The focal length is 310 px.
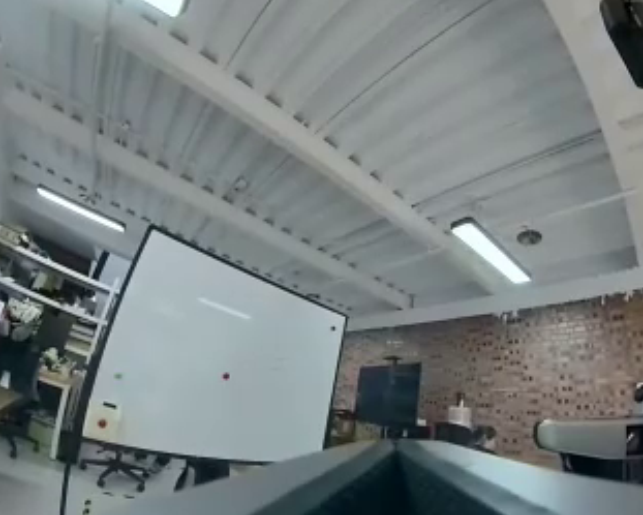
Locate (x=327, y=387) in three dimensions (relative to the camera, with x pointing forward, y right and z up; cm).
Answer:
(214.2, 1.9, -93.3)

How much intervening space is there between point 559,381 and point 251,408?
142.04 inches

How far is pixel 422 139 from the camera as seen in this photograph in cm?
255.5

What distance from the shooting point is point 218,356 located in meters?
1.736

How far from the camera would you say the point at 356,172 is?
3.011m

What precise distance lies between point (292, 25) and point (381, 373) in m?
4.228

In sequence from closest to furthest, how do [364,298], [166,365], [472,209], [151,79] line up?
[166,365], [151,79], [472,209], [364,298]

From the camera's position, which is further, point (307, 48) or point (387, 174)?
point (387, 174)

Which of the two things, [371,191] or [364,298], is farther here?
[364,298]

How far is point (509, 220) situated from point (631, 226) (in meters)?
1.374

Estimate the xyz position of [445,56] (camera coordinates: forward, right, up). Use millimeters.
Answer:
(1846, 792, 1425)

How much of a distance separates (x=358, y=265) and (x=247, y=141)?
278.9 centimetres

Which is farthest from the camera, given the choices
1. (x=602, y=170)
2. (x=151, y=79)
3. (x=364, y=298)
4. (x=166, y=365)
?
(x=364, y=298)

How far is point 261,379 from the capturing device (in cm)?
185.9

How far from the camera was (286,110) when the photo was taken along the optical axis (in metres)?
2.687

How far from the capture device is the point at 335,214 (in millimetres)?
4009

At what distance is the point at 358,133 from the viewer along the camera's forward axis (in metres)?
2.714

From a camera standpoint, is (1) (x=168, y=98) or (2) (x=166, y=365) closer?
(2) (x=166, y=365)

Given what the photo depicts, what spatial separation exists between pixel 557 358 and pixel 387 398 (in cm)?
239.5

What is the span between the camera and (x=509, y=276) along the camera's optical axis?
10.363 ft

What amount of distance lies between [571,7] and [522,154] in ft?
4.607

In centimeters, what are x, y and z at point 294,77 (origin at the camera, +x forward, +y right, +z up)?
(235.8, -26.2, 143.0)

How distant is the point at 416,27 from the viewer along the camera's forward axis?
5.693ft
